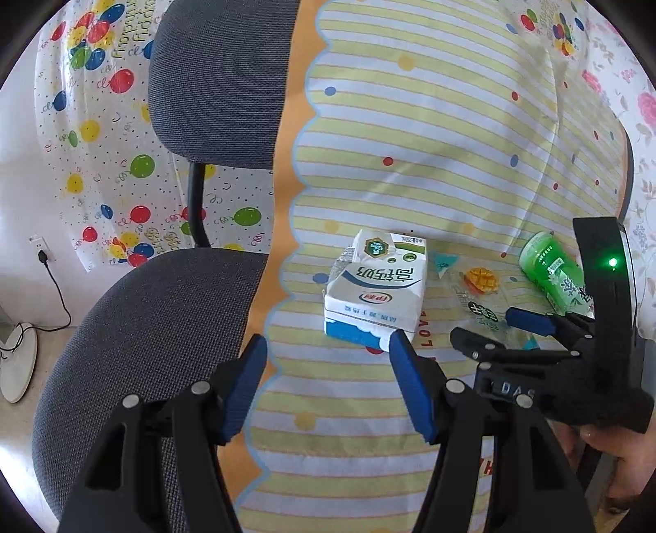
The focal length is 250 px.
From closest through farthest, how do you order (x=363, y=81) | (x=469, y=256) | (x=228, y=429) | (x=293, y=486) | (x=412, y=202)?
(x=228, y=429) < (x=293, y=486) < (x=363, y=81) < (x=412, y=202) < (x=469, y=256)

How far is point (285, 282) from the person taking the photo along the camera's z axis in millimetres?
226

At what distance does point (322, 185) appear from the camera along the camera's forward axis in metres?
0.22

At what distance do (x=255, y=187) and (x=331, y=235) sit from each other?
0.23m

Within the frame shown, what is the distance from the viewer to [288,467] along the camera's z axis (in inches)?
4.47

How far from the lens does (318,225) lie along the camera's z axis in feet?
0.84

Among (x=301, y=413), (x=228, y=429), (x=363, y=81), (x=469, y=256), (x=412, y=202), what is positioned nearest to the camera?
(x=228, y=429)

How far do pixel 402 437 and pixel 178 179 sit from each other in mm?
470

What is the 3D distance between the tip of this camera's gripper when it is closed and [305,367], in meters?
0.05

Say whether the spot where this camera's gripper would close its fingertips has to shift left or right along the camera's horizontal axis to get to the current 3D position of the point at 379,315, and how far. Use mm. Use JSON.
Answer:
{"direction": "right", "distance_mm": 34}

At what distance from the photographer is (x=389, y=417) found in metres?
0.14

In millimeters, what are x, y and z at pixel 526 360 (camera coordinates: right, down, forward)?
(115, 49, 107)

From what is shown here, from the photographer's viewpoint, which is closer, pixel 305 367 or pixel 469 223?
pixel 305 367

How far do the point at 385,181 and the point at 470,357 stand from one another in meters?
0.17

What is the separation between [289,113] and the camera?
0.18 meters

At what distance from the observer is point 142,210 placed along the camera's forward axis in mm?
378

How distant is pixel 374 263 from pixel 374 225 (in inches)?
2.34

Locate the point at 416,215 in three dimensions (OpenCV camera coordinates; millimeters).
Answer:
(91, -63, 243)

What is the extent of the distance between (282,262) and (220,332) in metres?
0.10

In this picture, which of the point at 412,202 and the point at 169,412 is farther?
the point at 412,202

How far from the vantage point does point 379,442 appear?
128 mm

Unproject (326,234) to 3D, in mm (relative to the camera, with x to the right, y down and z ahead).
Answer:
(-1, -44, 260)

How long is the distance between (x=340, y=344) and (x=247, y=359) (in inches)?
3.89

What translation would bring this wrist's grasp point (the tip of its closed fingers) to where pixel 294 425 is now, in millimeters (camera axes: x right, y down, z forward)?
(-20, 56, 4)

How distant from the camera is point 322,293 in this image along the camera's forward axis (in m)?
0.22

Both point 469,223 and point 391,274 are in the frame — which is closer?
point 391,274

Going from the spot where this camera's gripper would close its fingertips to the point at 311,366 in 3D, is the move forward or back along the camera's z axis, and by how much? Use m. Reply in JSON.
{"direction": "forward", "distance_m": 0.036}
